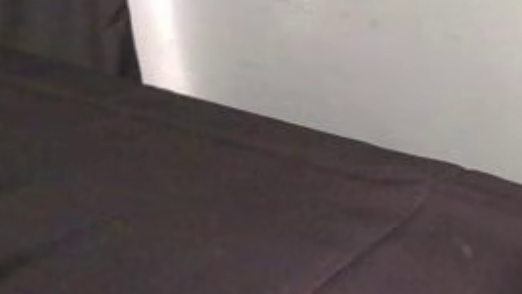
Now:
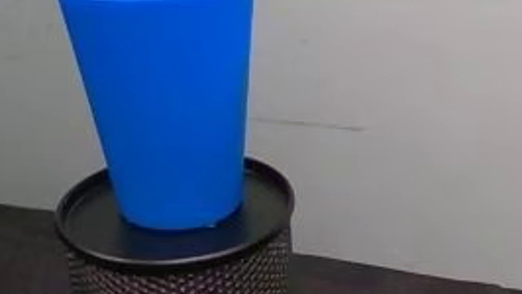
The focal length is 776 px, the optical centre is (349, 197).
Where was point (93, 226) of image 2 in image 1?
out of view
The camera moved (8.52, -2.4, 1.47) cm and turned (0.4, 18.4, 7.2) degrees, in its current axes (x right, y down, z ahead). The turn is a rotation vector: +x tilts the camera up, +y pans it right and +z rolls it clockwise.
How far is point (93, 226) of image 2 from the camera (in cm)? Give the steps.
Match in image 1: out of view, so can't triangulate
Estimated depth ≈ 26.5 cm
